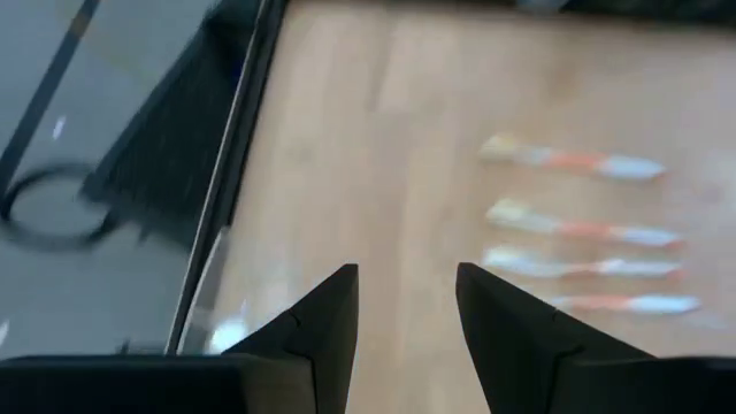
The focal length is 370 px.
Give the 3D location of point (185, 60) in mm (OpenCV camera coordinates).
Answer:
(-373, -302, 743)

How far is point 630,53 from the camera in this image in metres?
0.427

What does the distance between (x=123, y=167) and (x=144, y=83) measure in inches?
38.39

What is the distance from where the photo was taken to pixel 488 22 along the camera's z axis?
1.440 feet

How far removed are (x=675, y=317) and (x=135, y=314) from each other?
128.3 cm

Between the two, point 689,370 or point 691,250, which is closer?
point 689,370

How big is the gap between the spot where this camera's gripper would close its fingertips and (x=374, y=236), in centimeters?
23.3

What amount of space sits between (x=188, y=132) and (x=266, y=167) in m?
0.411

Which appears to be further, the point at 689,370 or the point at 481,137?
the point at 481,137

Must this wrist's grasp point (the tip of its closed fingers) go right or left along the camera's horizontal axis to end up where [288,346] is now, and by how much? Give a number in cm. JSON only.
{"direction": "left", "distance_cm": 2.4}

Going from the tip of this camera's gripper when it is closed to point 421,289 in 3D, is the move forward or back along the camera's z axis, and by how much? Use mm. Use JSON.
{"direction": "forward", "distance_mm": 216}

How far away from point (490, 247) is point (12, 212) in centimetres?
131.4

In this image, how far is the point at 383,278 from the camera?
1.077 ft

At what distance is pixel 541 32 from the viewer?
1.429 ft

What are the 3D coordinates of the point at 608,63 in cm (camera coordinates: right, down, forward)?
(27.2, -16.8, 42.1)

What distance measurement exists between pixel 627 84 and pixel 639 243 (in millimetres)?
188

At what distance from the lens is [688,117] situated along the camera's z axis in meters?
0.397

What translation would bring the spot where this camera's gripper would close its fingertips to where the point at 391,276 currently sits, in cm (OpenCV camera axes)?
(0.8, 3.9, 21.9)

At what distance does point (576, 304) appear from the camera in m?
0.323

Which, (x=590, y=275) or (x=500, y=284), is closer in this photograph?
(x=500, y=284)

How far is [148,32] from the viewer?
1.513 meters

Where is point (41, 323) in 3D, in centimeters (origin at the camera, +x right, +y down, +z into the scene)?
(-98.3, 33.8, 110.1)

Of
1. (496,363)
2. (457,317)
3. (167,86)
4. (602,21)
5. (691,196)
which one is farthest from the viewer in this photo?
(167,86)

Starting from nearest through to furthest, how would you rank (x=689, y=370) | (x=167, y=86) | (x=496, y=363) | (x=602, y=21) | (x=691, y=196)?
(x=689, y=370) < (x=496, y=363) < (x=691, y=196) < (x=602, y=21) < (x=167, y=86)

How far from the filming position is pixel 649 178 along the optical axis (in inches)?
14.51

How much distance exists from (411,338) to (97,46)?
1.803m

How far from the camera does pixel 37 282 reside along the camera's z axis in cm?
114.1
